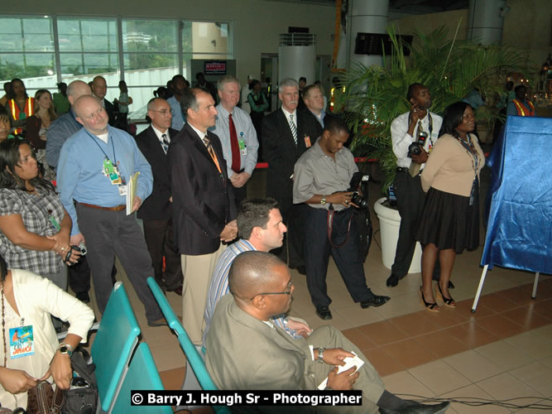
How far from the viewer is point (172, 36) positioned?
626 inches

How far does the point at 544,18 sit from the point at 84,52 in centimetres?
1495

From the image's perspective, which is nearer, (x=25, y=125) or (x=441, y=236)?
(x=441, y=236)

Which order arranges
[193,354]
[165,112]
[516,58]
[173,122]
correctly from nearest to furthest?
[193,354] < [165,112] < [516,58] < [173,122]

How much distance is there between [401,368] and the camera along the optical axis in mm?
3119

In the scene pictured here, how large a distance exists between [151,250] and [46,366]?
6.96ft

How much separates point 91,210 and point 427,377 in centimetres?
257

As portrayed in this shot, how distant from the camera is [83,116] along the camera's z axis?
2989 millimetres

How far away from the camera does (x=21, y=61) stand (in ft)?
46.6

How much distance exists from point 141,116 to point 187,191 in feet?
47.3

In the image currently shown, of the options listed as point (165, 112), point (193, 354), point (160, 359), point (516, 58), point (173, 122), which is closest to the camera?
point (193, 354)

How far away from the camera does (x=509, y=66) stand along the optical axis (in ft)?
15.1

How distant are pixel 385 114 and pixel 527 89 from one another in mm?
6077

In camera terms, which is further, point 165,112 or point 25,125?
point 25,125

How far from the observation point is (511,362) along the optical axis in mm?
3220

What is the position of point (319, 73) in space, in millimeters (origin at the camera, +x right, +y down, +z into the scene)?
(1719, -5347, 17978)

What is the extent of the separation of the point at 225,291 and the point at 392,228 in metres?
2.74

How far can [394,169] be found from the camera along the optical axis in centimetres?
457

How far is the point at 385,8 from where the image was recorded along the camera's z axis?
956 centimetres

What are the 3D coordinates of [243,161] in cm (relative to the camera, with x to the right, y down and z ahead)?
(-33, -45, 451)

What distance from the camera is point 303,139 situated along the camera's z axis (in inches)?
178

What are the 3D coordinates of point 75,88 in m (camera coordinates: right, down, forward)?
(-1.79, -1.06, 3.97)

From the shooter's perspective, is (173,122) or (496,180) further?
(173,122)
